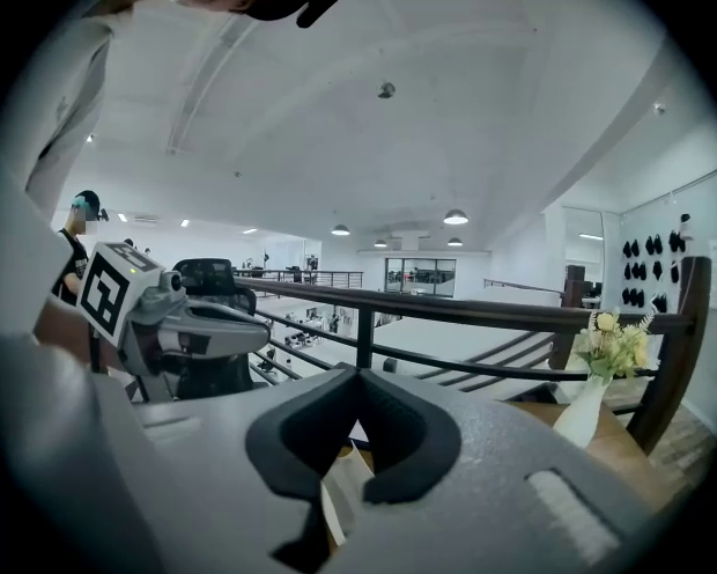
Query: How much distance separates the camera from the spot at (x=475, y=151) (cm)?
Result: Roughly 224.5 centimeters.
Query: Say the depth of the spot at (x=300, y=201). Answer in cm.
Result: Maybe 428.8 centimeters.
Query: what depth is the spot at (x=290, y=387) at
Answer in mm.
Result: Approximately 75 millimeters.
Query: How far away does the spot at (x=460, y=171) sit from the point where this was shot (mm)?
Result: Roughly 2849 millimeters from the viewpoint.
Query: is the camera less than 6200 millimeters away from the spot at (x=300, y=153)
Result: Yes
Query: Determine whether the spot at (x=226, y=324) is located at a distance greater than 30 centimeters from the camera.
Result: No
